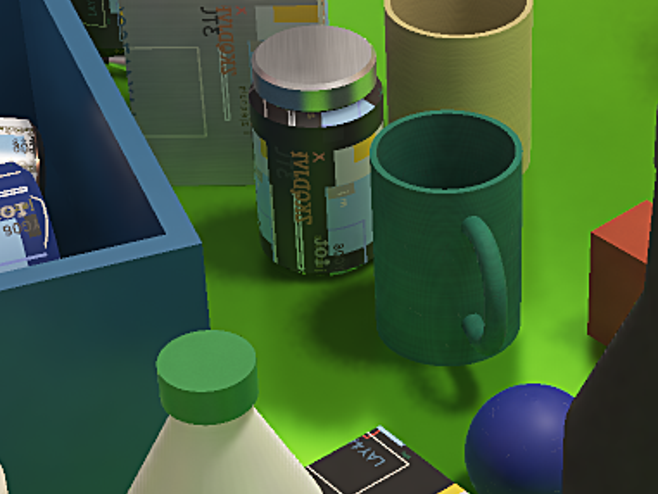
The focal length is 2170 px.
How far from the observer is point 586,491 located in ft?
2.118

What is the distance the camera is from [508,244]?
962mm

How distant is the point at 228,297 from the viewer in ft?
3.397

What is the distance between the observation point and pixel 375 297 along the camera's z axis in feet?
3.280

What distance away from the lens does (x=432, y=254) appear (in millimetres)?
950

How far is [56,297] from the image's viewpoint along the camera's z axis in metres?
0.855

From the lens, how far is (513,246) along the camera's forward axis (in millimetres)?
967
